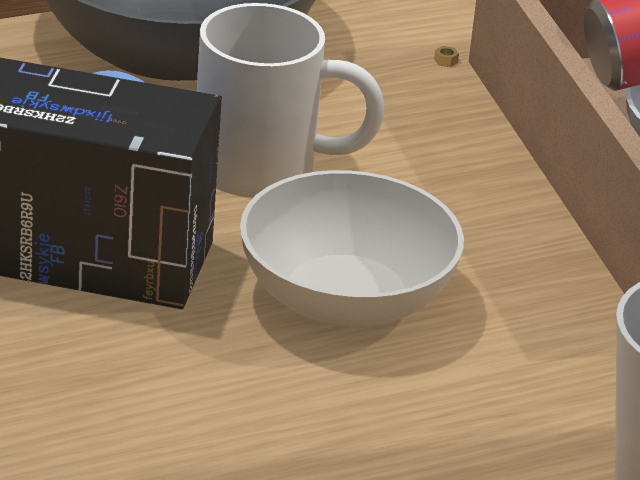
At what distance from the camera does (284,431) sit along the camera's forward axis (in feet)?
4.288

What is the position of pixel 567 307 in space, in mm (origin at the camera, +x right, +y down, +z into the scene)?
(132, 36, 1412)

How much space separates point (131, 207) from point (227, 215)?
11.5cm

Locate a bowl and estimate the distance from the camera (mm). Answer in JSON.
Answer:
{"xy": [350, 246], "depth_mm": 1431}

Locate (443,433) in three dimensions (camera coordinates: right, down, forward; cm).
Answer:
(6.1, 9.6, 131.5)

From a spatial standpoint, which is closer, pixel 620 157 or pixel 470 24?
pixel 620 157

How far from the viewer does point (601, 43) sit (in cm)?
149.4

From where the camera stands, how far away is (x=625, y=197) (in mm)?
1411

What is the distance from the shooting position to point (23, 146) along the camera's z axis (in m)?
1.348

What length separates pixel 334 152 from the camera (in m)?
1.486

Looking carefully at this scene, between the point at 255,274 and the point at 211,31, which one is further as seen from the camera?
the point at 211,31

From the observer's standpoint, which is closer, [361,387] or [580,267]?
[361,387]

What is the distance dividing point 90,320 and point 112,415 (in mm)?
79

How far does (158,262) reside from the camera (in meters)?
1.370

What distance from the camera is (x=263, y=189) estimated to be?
147.5 cm

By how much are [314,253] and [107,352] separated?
0.457 ft

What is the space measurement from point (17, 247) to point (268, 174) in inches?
6.32

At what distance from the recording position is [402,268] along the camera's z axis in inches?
55.84

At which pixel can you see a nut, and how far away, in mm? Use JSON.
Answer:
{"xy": [446, 56], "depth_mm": 1608}
